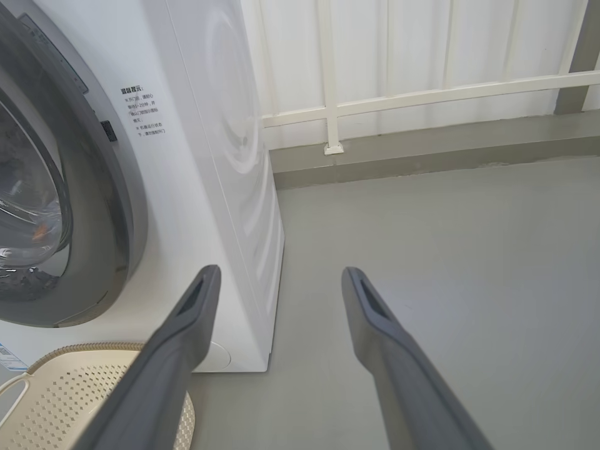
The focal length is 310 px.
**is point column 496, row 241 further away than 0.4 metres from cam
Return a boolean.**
True

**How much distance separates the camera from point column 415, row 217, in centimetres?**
~83.6 centimetres.

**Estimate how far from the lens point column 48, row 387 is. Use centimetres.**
~44.6 centimetres.

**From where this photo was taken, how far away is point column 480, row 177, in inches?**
~37.3 inches.

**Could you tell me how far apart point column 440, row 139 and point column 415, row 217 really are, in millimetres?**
~371 millimetres.

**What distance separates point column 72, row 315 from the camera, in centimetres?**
~35.5 centimetres.

